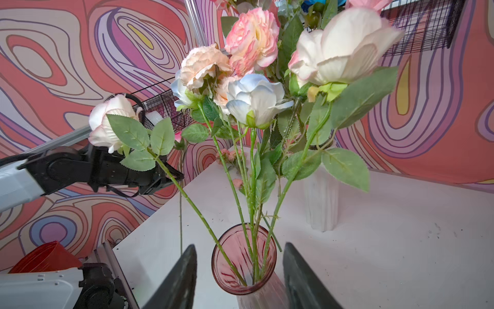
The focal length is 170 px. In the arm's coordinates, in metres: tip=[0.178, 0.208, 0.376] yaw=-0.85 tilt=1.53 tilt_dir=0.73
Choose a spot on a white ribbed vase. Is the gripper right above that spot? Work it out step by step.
White ribbed vase: at (320, 203)
Where the gripper would land: below the image
Error right in the image ≈ 0.145 m
Error up in the image ≈ 0.251 m
Image right, in the arm's axes = (cos(yaw), sin(yaw)) = (cos(-0.85), sin(-0.85)) = (0.660, -0.751)
Image up, in the arm's axes = (-sin(yaw), cos(yaw)) = (0.751, 0.660)
Move = error right · image right + error up · image up = 0.145 · (0.660, -0.751) + 0.251 · (0.751, 0.660) = (0.284, 0.057) m
Goal = tip + move = (0.178, 0.208) + (0.284, 0.057) = (0.462, 0.265) m
Length of the move = √(0.284² + 0.057²) = 0.290 m
Lined up (within 0.02 m)? 0.290 ≥ 0.02, so no
